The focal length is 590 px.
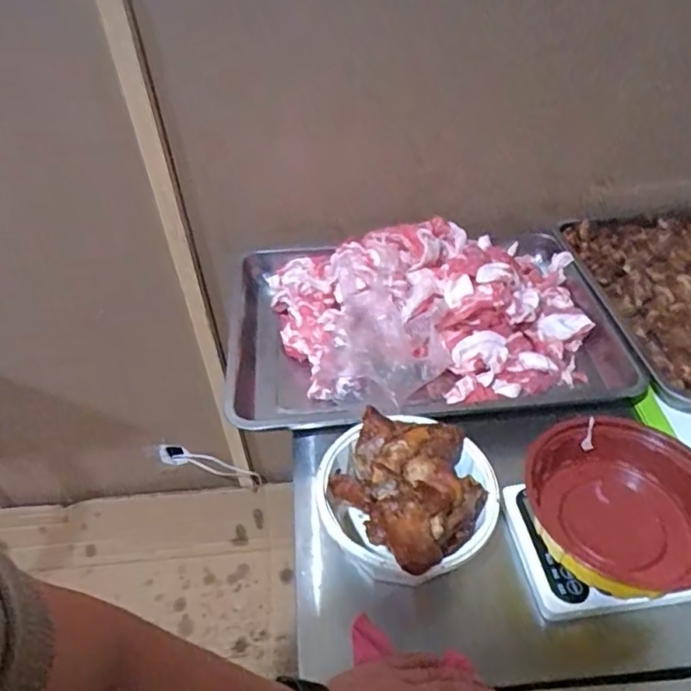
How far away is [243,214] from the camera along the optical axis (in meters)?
0.784

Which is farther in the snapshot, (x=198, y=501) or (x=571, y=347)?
(x=198, y=501)

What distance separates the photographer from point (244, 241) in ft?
2.809

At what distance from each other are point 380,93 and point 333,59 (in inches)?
4.62

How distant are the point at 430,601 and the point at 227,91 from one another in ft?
1.633

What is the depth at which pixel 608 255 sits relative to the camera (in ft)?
2.768

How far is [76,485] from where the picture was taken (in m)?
1.394

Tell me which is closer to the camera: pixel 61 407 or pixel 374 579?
pixel 374 579

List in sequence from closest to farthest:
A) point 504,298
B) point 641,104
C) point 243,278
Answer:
point 504,298 < point 641,104 < point 243,278

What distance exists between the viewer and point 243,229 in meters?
0.828

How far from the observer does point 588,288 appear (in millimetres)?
813

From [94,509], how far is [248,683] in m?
1.137

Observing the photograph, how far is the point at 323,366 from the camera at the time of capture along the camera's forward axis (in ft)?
2.347

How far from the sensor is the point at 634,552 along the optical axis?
539mm

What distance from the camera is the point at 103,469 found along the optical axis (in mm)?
1383

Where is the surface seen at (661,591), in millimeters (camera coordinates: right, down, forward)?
(280, 218, 520)

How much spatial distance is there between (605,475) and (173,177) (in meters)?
0.558

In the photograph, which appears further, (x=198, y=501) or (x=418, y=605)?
(x=198, y=501)

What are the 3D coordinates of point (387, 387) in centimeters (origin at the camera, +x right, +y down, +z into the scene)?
(4.6, 4.6, 63.6)

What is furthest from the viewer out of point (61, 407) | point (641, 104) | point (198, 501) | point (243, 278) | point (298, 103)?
point (198, 501)

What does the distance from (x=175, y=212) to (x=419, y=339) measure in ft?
1.159

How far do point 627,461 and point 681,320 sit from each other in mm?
299

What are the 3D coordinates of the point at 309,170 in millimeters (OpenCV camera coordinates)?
(-43, -209, 700)
